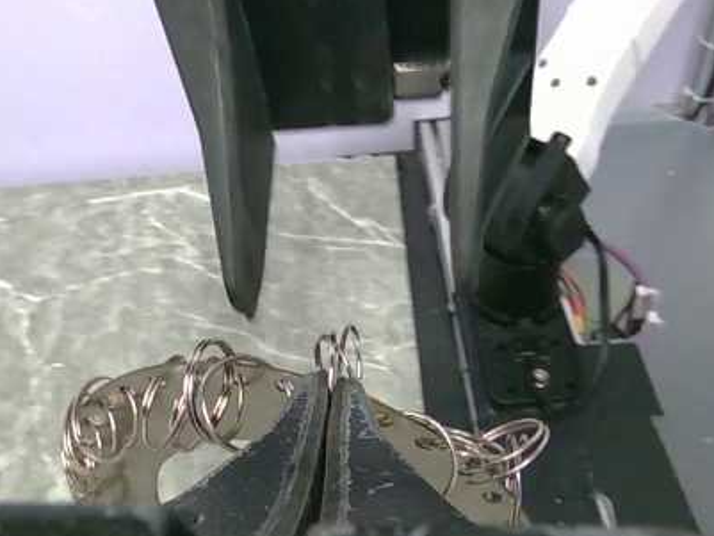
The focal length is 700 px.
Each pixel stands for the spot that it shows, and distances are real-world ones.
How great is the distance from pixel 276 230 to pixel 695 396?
37.3 cm

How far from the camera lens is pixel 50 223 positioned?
681 millimetres

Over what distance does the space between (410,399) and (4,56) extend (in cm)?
53.0

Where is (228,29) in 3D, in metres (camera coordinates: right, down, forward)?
(-0.030, -0.055, 0.165)

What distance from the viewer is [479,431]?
461mm

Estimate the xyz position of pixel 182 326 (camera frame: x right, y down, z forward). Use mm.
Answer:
(-140, 48, 559)

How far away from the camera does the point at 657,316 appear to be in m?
0.522

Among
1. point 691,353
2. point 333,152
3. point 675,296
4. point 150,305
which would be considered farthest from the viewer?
point 333,152

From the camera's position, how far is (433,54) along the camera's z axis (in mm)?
204

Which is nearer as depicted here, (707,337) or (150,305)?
(707,337)

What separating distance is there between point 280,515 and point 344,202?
0.601m

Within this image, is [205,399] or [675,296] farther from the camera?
[675,296]

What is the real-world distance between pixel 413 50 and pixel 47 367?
0.443 m

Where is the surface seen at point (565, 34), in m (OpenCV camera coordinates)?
(0.130, -0.145, 0.441)

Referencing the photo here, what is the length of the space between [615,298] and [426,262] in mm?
156

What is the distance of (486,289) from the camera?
50.1cm

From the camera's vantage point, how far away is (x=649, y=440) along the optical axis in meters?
0.440

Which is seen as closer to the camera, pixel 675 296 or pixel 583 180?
pixel 583 180

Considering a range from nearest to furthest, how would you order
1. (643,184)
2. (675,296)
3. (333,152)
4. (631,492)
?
(631,492) < (675,296) < (643,184) < (333,152)

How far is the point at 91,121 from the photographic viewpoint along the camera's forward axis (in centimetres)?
74.5

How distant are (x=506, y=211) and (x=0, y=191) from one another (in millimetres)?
554

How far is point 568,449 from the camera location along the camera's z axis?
0.441 metres

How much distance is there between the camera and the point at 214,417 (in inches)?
5.97
